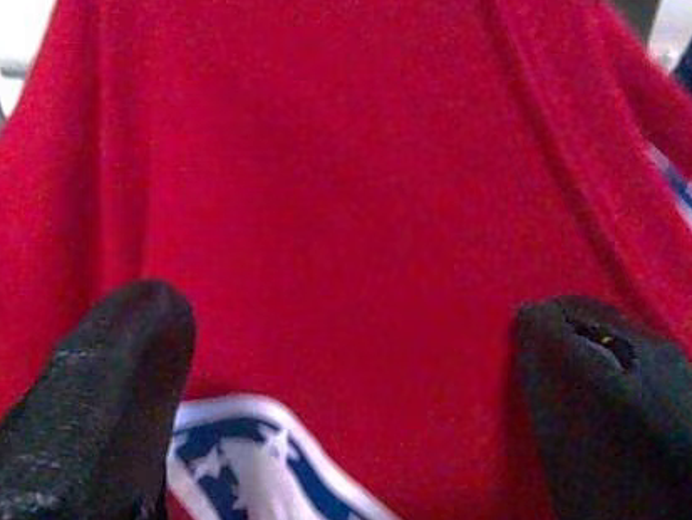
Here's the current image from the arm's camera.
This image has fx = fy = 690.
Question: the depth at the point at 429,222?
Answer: 4.3 in or so.

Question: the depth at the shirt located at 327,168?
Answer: 4.5 in or so.

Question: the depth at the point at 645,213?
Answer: 4.1 in or so.

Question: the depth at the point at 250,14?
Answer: 4.6 in or so.

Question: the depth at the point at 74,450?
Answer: 2.4 in or so.

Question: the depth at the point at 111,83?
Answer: 5.1 in or so.

